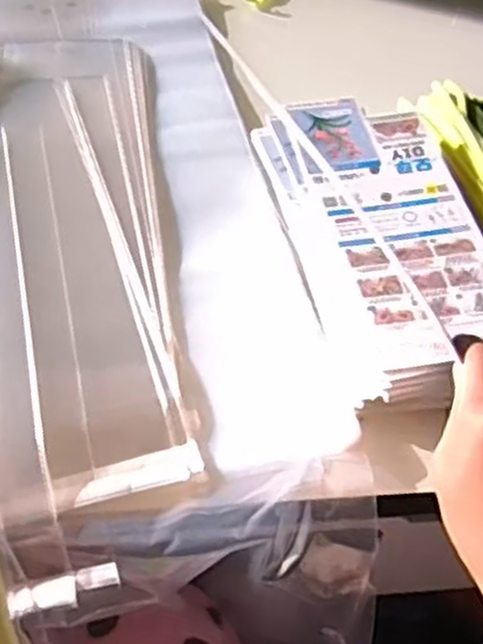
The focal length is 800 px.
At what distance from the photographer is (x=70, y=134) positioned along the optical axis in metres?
0.706

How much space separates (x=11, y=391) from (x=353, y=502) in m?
0.236

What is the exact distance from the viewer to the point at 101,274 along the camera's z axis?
60.4 cm

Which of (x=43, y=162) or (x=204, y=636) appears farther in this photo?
(x=43, y=162)

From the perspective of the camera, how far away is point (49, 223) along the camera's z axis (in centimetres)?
62.8

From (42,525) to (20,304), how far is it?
17.2 centimetres

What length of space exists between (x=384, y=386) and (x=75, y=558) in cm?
22.4

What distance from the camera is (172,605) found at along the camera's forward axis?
1.818 feet

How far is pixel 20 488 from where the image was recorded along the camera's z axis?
48.6 cm

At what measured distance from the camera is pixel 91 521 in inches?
18.96

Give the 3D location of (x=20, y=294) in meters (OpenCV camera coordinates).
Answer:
(-0.163, -0.021, 0.581)

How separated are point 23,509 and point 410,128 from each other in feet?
1.404

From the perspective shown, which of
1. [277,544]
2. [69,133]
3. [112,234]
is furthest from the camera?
[69,133]

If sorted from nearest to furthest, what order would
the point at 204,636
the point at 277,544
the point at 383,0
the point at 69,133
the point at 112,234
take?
the point at 277,544, the point at 204,636, the point at 112,234, the point at 69,133, the point at 383,0

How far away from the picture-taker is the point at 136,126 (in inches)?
28.72

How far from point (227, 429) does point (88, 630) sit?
176 mm

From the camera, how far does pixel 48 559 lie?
1.571 ft

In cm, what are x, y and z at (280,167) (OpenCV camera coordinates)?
(3.1, -12.5, 65.0)

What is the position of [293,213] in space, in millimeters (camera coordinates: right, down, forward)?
(40, -85, 628)

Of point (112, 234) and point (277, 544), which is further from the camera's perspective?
point (112, 234)

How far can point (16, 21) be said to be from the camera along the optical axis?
824mm

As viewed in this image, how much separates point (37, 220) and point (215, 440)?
0.779 ft

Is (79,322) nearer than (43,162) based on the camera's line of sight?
Yes
